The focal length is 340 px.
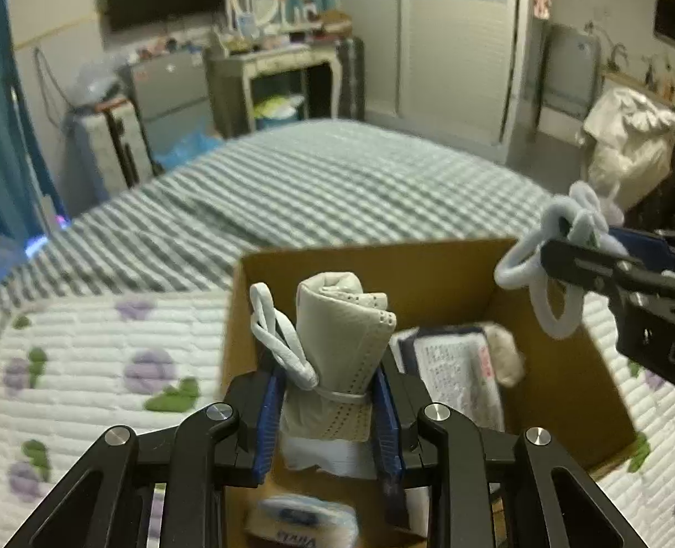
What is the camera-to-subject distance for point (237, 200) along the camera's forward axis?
426 mm

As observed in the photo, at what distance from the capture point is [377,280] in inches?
9.37

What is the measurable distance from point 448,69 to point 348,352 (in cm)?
235.4

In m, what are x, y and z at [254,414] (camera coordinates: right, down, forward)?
(-0.021, 0.035, 0.079)

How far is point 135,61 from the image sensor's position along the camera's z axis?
1.174 m

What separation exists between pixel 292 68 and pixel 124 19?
104.1 cm

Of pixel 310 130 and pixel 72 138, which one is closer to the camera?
pixel 310 130

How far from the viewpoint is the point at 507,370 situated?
9.05 inches

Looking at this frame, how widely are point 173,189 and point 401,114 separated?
2.279 m

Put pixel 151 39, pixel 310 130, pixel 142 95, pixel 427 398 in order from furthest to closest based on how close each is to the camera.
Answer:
pixel 151 39 → pixel 142 95 → pixel 310 130 → pixel 427 398

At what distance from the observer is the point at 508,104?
174.0cm

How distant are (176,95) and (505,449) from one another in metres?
1.800

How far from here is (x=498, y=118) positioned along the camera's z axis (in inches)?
72.65

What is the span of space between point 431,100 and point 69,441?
2490 millimetres

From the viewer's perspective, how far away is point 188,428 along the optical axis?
0.070 meters

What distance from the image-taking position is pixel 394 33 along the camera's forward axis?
1949mm

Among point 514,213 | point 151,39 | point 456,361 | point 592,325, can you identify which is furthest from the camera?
point 151,39

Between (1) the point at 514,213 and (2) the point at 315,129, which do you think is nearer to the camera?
(1) the point at 514,213

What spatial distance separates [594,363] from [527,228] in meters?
0.274

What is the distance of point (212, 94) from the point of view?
5.719 feet

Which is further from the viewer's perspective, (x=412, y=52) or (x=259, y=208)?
(x=412, y=52)

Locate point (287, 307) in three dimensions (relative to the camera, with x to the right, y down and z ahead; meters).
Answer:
(-0.035, 0.024, 0.237)

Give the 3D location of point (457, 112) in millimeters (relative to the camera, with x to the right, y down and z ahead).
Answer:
(819, -1079, 2017)
